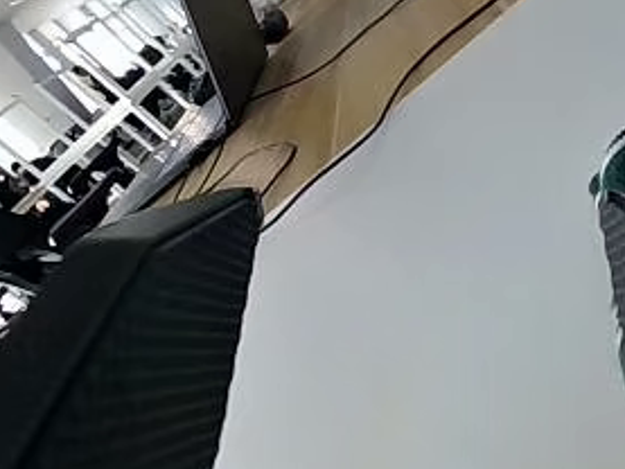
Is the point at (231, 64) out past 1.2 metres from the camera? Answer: No
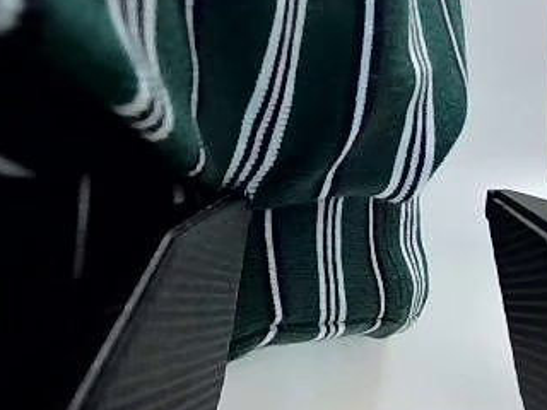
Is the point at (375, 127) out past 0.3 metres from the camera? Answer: No
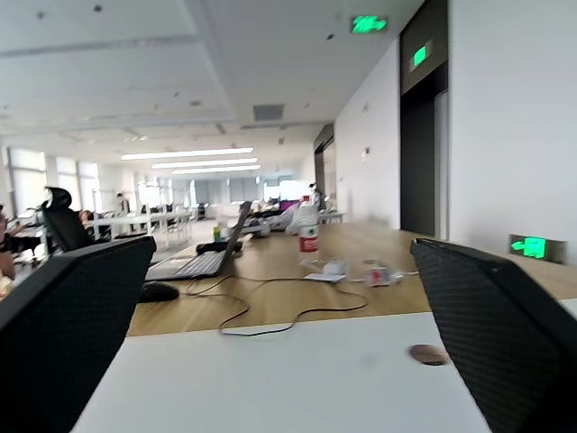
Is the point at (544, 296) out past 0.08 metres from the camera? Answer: No
